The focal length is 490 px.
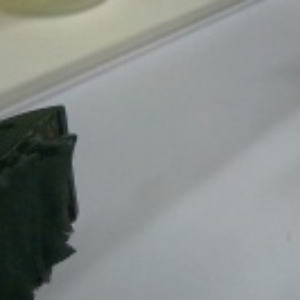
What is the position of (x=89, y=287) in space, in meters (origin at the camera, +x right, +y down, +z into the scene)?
(-0.019, 0.047, 0.182)

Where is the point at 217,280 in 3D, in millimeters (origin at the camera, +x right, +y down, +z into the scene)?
(25, 48, 183)

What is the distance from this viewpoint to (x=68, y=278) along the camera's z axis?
7.26 inches

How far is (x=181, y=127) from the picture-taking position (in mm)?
235

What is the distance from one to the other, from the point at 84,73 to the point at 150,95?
0.033 metres

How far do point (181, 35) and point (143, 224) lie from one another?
5.09 inches

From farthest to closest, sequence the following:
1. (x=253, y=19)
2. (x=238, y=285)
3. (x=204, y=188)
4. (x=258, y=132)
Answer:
(x=253, y=19) → (x=258, y=132) → (x=204, y=188) → (x=238, y=285)

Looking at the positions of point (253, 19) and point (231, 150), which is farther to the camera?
point (253, 19)

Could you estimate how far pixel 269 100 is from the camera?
251 mm

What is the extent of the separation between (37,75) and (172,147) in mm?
69

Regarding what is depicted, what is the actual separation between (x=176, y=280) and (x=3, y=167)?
11.8 cm

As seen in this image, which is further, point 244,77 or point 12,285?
point 244,77

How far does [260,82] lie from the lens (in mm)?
260

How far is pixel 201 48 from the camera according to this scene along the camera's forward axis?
0.916 feet

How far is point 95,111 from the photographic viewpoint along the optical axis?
0.790ft

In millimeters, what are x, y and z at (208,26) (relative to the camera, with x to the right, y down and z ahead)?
(36, -76, 295)

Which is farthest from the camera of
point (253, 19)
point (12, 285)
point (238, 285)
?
point (253, 19)

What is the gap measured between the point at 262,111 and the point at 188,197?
0.221ft

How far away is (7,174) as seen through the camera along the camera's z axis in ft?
0.250

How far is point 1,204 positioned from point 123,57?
19.7cm

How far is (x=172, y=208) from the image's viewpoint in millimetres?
205

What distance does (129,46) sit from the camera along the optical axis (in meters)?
0.264

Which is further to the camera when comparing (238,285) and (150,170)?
(150,170)
